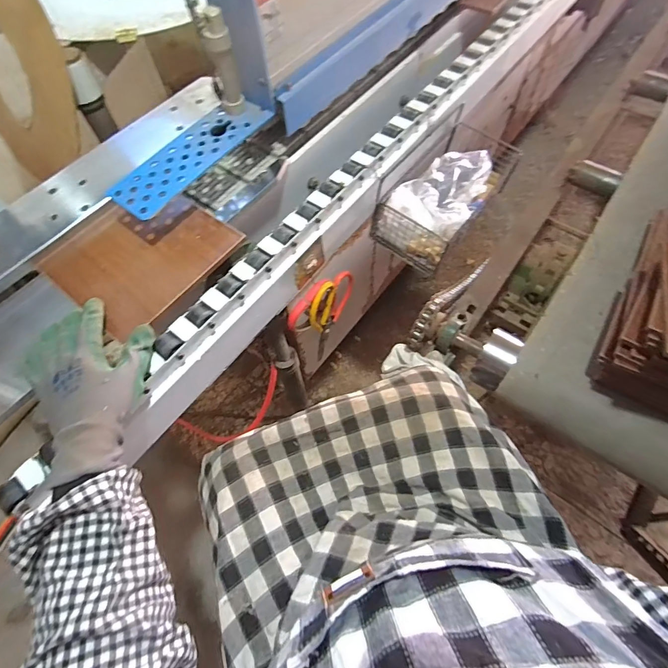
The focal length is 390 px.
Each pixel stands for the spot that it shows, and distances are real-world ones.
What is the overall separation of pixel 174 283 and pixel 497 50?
28.36 inches

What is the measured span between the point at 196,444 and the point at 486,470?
3.446 ft

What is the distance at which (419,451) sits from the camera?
0.57m

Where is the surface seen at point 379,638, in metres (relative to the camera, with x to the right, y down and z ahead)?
(0.026, 0.178, 0.239)

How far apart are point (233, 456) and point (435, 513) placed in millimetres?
288

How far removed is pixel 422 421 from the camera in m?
0.58

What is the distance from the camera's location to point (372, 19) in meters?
0.59

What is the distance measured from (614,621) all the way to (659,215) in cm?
78.6

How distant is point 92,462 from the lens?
1.106 feet

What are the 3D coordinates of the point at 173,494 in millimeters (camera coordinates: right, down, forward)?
(-476, 471, 1167)

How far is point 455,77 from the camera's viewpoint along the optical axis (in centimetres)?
66.0

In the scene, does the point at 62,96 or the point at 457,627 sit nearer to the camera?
the point at 457,627

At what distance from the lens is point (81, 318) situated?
1.369ft

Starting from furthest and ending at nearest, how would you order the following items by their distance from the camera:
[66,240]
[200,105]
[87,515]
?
[200,105] > [66,240] > [87,515]

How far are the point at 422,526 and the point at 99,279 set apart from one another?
494 millimetres

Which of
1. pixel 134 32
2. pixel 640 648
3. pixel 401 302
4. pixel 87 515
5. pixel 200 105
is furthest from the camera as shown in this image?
pixel 401 302

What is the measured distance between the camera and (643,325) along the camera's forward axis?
1.703 ft

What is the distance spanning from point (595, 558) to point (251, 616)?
1123 millimetres

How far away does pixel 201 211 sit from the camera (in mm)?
514

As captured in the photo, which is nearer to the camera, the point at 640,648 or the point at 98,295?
the point at 640,648

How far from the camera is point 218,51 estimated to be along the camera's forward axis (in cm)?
45.6

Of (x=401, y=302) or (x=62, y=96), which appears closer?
(x=62, y=96)

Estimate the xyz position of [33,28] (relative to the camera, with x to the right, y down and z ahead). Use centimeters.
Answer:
(-59.3, -60.3, 74.0)
